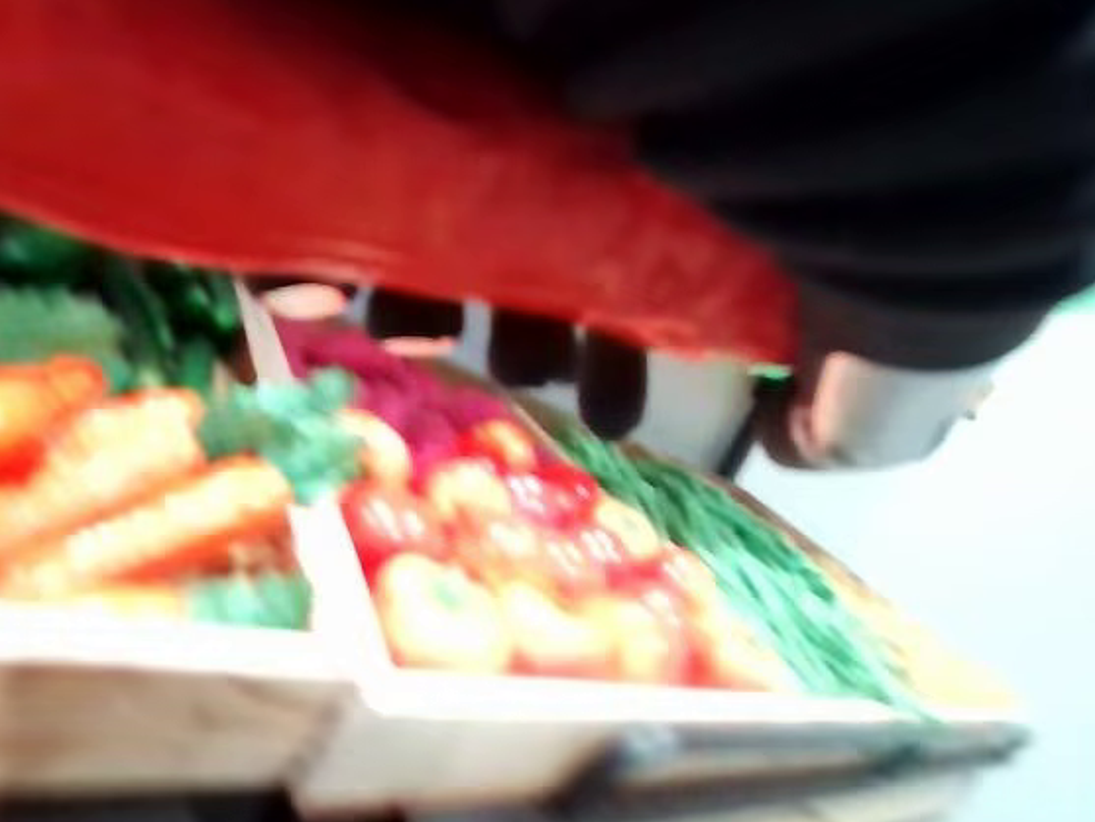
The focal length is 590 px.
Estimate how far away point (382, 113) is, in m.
0.07
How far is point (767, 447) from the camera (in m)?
0.11
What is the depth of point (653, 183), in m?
0.08
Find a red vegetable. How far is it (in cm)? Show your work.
Pixel: (343, 164)
Opposite edges: (281, 271), (356, 19)
Span in the image = sqrt((356 - 281)**2 + (271 - 19)**2) = 263 px
Physical span ~ 3.1 cm
Distance from the camera = focal length * physical span / span in the image = 590 * 3.1 / 263 = 7.0 cm
